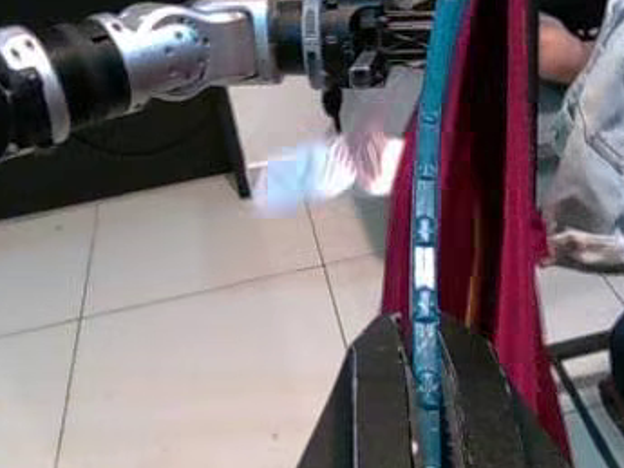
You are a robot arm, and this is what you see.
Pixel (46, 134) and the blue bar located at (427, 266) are 35.0 cm apart.
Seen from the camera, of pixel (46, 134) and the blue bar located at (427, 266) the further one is pixel (46, 134).
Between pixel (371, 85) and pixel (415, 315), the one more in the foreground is pixel (415, 315).
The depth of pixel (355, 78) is 45.1 cm.
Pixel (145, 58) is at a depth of 42.7 cm.
